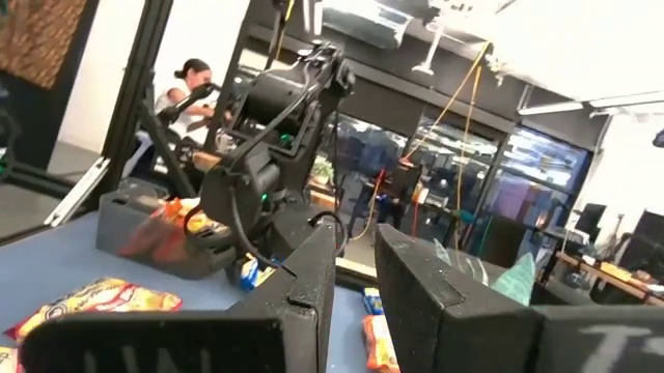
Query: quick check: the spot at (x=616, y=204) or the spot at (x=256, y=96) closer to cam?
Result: The spot at (x=256, y=96).
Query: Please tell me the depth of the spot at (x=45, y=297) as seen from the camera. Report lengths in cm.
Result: About 39cm.
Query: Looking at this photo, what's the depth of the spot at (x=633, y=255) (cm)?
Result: About 332cm.
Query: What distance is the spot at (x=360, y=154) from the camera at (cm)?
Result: About 429cm.
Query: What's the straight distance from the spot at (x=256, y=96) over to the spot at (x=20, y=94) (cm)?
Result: About 288cm.
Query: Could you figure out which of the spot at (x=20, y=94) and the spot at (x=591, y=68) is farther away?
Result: The spot at (x=591, y=68).
